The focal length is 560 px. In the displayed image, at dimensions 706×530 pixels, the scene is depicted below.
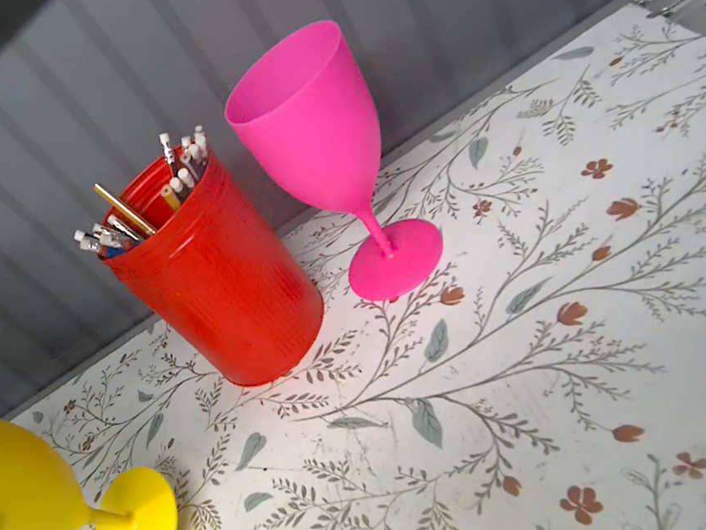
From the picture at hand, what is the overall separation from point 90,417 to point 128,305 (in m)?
0.134

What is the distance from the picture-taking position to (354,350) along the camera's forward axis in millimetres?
411

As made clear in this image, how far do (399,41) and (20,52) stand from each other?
325 mm

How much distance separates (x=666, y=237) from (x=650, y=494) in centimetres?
14.2

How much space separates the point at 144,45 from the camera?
46.0 cm

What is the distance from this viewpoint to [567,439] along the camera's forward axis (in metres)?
0.310

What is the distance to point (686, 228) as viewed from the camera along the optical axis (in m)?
0.360

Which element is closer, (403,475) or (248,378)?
(403,475)

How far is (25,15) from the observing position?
420 millimetres

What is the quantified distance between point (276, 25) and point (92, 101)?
17.1cm

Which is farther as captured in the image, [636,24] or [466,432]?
[636,24]

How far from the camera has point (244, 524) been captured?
0.356m

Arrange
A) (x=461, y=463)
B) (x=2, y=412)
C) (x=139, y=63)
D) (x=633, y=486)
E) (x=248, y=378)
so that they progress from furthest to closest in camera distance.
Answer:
(x=2, y=412) → (x=139, y=63) → (x=248, y=378) → (x=461, y=463) → (x=633, y=486)

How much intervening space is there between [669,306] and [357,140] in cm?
18.3

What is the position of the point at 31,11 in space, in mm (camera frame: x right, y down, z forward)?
(-259, -193, 420)

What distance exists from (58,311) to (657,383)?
0.552 meters

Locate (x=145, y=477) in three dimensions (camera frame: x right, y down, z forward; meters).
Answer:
(-0.150, 0.145, 0.370)

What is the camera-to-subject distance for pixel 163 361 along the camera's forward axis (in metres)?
0.514

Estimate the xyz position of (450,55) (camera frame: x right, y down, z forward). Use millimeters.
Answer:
(76, -170, 546)

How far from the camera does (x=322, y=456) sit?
36.5 cm

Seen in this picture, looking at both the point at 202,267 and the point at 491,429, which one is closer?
the point at 491,429

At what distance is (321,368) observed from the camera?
1.360 ft

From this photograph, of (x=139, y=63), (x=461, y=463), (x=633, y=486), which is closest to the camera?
(x=633, y=486)
